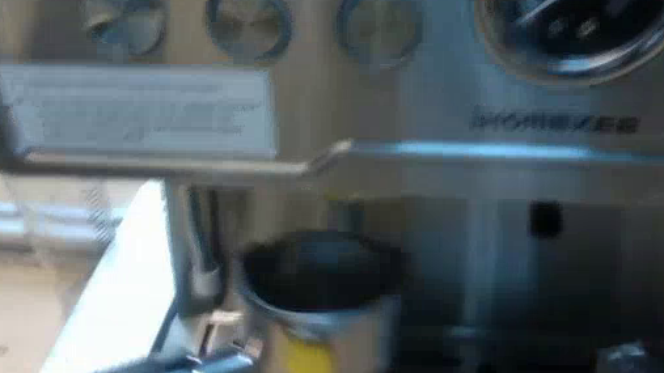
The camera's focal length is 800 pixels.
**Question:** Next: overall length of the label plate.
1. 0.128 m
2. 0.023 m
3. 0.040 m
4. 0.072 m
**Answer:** 4

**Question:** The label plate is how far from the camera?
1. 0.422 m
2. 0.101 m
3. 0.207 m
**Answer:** 3

